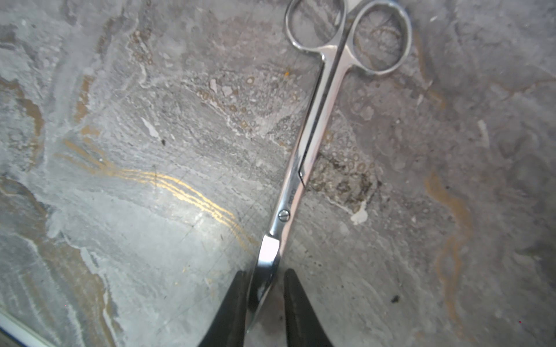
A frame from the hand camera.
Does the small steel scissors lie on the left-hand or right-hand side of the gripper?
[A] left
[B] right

[B] right

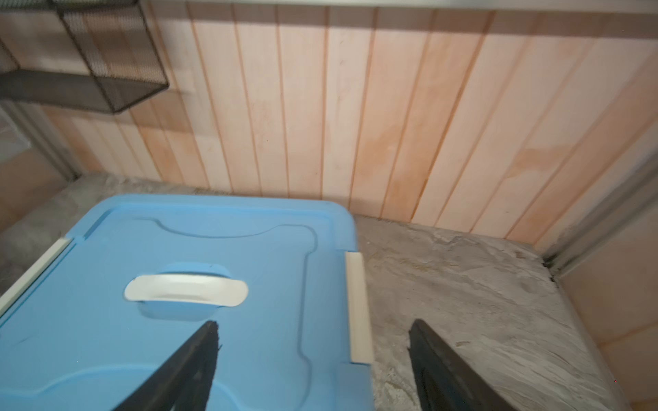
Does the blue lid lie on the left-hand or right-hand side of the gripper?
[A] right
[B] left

[B] left

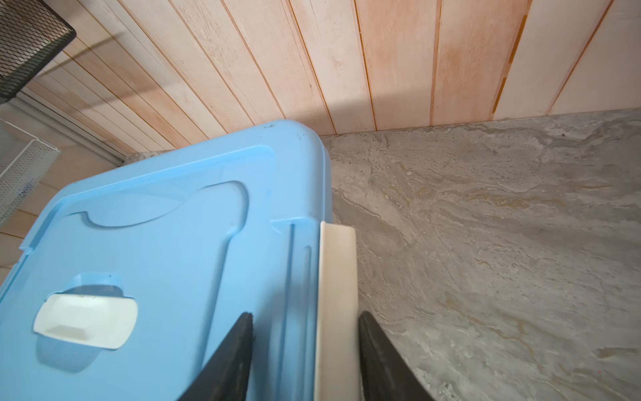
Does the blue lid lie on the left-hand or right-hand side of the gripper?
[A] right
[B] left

[B] left

